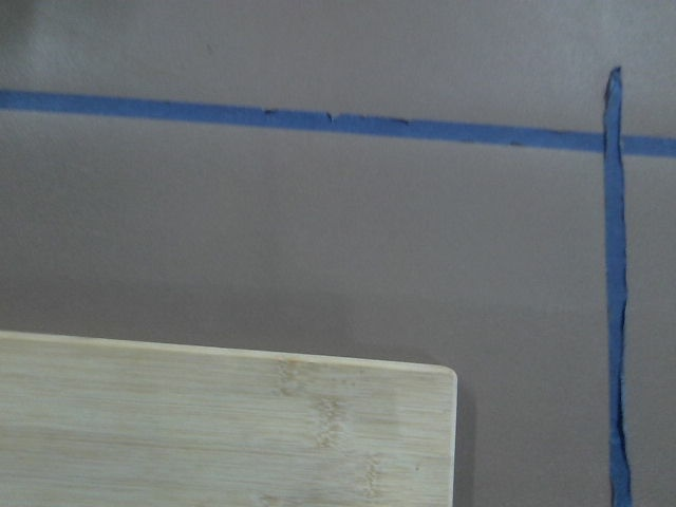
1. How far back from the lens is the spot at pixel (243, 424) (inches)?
Depth: 7.7 in.
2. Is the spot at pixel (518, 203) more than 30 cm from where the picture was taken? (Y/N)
N
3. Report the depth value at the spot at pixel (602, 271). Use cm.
Approximately 22.6 cm.
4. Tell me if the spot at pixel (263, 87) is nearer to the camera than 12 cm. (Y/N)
N
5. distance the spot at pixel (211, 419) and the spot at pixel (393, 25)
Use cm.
I'd say 20.1 cm.
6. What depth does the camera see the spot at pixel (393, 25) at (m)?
Roughly 0.243 m from the viewpoint.
